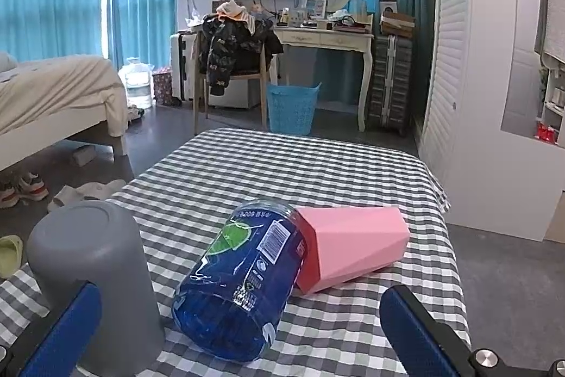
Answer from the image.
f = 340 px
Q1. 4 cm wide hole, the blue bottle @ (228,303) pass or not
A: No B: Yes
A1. A: No

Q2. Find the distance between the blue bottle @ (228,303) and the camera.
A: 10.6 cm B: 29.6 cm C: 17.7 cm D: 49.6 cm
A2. C: 17.7 cm

